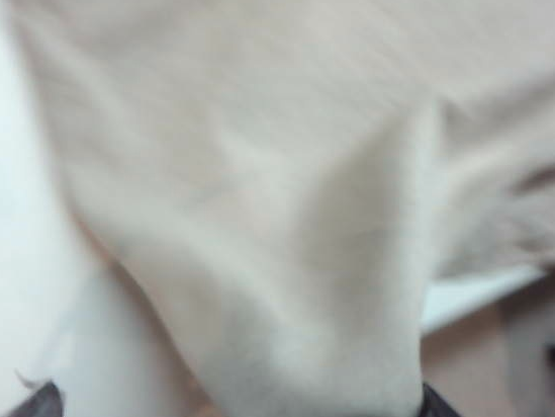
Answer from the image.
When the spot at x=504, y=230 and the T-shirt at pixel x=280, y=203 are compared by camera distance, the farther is the spot at x=504, y=230.
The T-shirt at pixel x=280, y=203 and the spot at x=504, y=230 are 13.4cm apart.
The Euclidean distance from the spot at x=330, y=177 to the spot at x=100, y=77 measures 10.0cm.
